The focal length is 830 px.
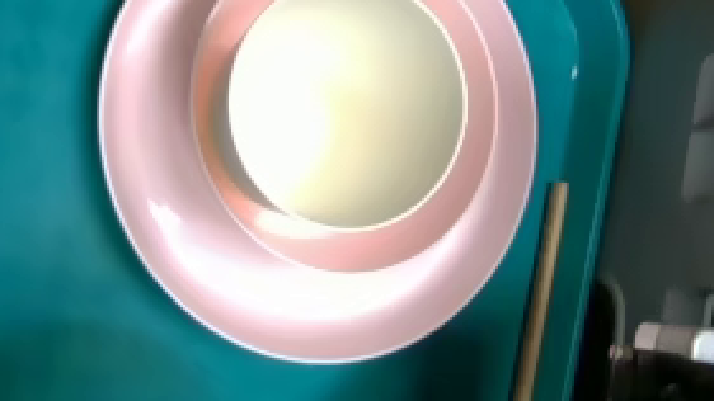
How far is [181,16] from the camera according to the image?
0.32 metres

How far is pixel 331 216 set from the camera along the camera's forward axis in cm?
25.1

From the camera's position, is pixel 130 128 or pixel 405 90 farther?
pixel 130 128

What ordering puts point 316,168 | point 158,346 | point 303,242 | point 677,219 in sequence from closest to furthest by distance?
point 316,168 → point 303,242 → point 158,346 → point 677,219

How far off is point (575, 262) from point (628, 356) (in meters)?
0.12

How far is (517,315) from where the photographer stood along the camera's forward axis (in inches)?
15.46

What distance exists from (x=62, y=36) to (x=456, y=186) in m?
0.16

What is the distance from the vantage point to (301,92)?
0.26 metres

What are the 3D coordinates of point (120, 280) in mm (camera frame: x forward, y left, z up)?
(310, 92, -31)

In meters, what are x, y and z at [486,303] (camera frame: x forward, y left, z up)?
(0.385, -0.057, -0.047)

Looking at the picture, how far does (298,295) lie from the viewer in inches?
13.12

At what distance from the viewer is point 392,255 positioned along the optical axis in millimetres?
309

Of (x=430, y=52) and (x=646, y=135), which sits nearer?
(x=430, y=52)

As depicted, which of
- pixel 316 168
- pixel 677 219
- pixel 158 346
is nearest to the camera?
pixel 316 168

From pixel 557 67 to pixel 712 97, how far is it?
0.07m

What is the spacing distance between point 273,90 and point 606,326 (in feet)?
0.70

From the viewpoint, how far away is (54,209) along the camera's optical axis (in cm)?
29.9

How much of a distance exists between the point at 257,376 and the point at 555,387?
5.62 inches

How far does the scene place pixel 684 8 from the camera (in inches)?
15.26

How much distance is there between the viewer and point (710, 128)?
364 mm

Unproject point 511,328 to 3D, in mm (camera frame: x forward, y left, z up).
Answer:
(391, -70, -60)

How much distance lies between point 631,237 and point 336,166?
18.2cm
